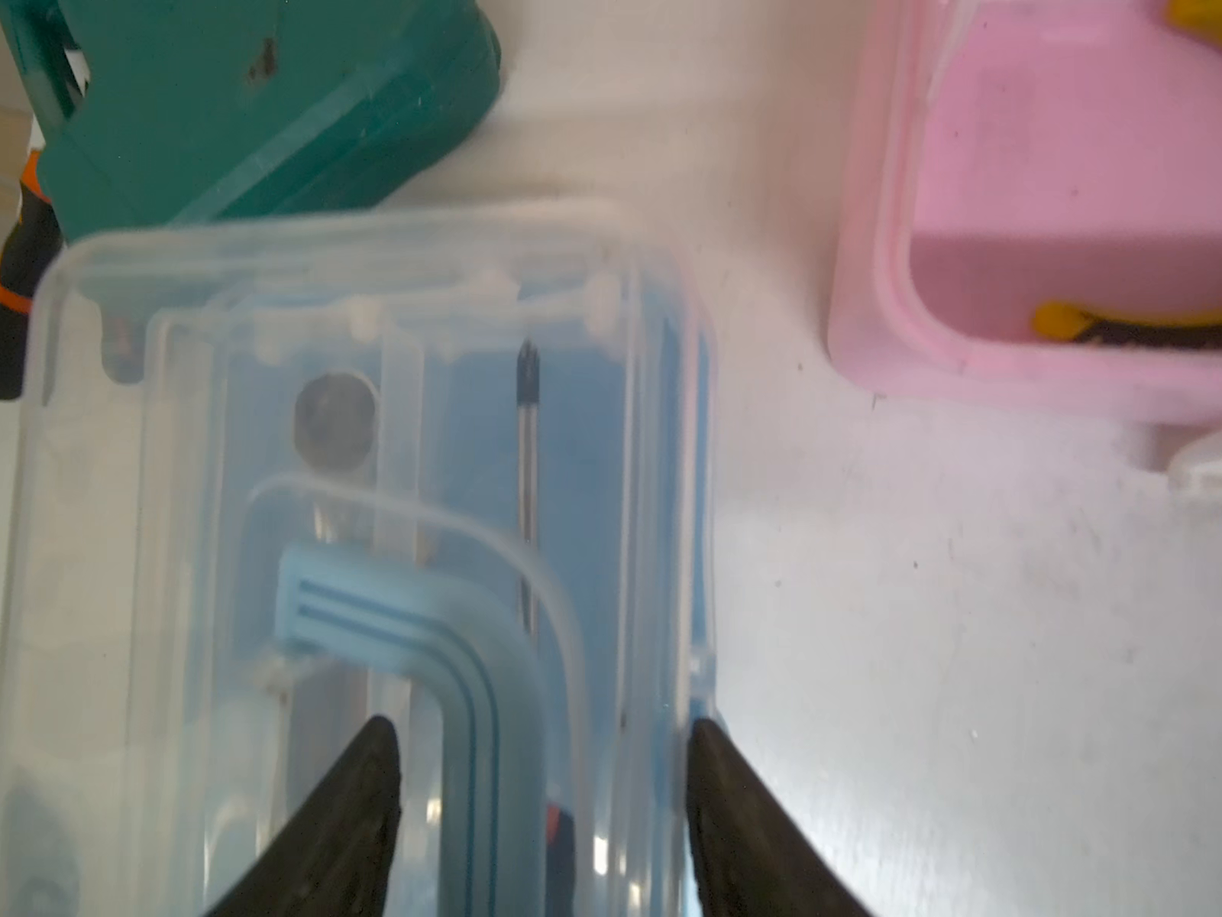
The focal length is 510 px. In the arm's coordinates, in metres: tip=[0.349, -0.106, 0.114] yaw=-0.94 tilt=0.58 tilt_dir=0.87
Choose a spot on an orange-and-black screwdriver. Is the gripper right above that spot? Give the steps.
Orange-and-black screwdriver: at (35, 240)
Where the gripper would land: (587, 619)
Error right in the image ≈ -0.278 m
Error up in the image ≈ 0.167 m
Image right, in the arm's axes = (cos(yaw), sin(yaw)) = (cos(-0.94), sin(-0.94)) = (0.590, -0.808)
Image up, in the arm's axes = (-sin(yaw), cos(yaw)) = (0.808, 0.590)
Move = error right × image right + error up × image up = -0.278 × (0.590, -0.808) + 0.167 × (0.808, 0.590) = (-0.029, 0.323) m
Goal = tip + move = (0.349, -0.106) + (-0.029, 0.323) = (0.320, 0.217) m
Length of the move = √((-0.029)² + 0.323²) = 0.324 m
Lined up (within 0.02 m)? 0.324 ≥ 0.02, so no
